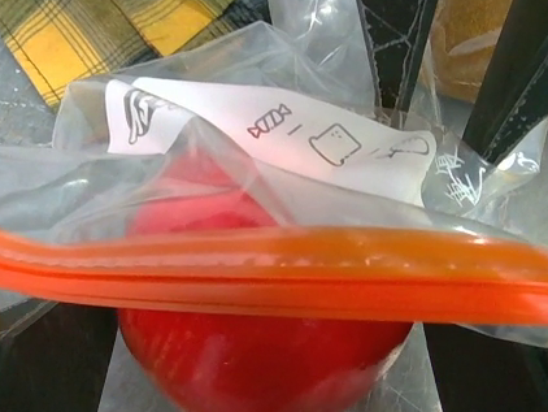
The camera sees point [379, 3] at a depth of 96 millimeters.
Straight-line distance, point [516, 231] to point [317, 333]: 118 millimeters.
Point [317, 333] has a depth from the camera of 98 millimeters.
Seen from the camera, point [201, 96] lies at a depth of 122 millimeters.
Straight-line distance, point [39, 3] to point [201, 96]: 176 millimeters.
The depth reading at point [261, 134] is 116 millimeters.
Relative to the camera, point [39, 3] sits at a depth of 248 millimeters.
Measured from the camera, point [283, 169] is 111 millimeters away.
